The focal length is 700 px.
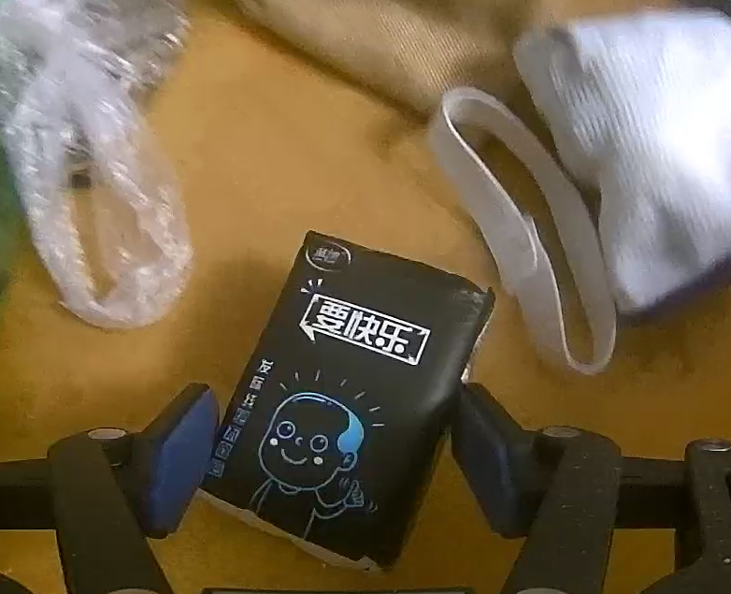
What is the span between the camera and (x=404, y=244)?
0.667 ft

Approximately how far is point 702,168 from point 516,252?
0.06 metres

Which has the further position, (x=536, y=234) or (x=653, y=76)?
(x=536, y=234)

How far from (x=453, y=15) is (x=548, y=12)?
0.097ft

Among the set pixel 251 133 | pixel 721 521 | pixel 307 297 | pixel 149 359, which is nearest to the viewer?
pixel 721 521

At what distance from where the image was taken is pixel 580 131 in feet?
0.56

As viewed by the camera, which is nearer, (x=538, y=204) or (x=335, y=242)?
(x=335, y=242)

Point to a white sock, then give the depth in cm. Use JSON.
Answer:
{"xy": [660, 140], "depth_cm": 16.3}

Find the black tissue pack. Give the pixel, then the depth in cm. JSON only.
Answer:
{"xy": [341, 403], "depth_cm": 14.3}

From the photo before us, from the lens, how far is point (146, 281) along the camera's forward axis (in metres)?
0.20

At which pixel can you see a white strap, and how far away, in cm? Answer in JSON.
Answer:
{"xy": [518, 216], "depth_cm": 19.0}

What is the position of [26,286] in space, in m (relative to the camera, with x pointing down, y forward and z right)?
(-0.002, 0.204, -0.108)

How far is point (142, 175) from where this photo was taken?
0.20 metres

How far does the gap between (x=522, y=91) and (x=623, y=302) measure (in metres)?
0.07

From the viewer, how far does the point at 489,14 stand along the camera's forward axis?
0.20 m

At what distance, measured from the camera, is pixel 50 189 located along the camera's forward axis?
0.20m

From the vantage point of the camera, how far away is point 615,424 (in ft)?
0.60

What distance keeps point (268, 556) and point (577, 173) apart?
0.432 ft

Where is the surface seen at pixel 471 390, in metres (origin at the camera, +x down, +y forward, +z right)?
(0.019, 0.138, 0.021)

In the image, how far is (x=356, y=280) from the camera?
0.494ft
